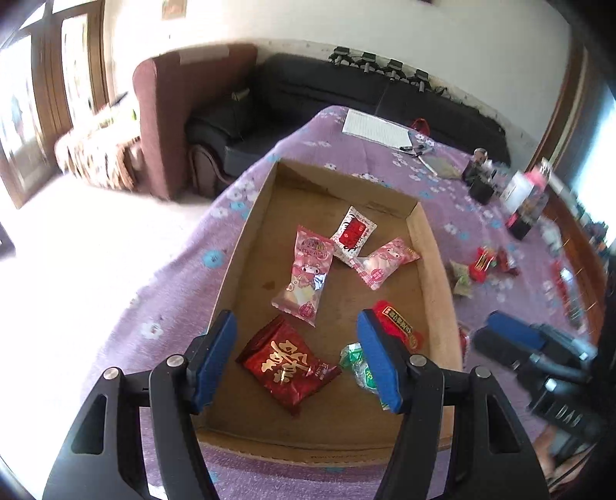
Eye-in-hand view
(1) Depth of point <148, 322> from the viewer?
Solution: ~173 mm.
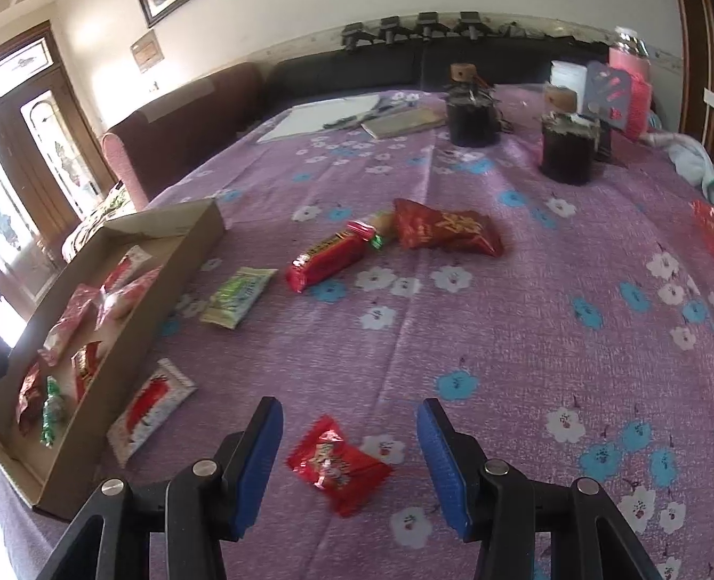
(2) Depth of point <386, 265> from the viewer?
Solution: ~224 mm.
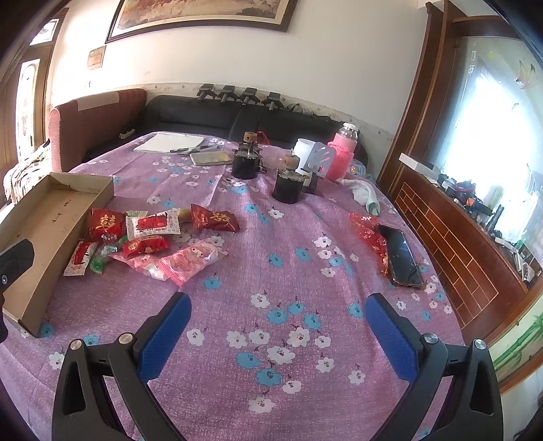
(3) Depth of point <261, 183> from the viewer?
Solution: ~468 mm.
